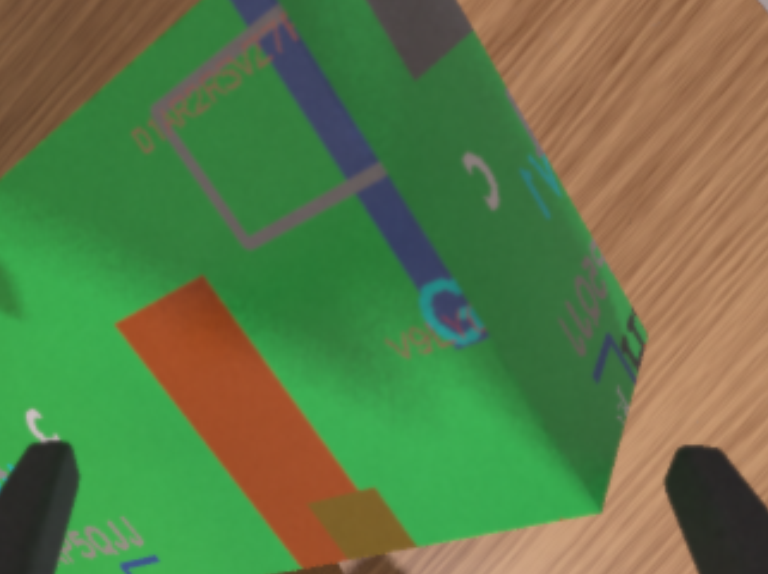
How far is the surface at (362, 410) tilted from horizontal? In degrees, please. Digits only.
43
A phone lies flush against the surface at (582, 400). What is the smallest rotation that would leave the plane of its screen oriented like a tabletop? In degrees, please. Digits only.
47
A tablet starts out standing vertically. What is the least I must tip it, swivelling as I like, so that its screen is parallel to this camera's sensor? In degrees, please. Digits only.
74
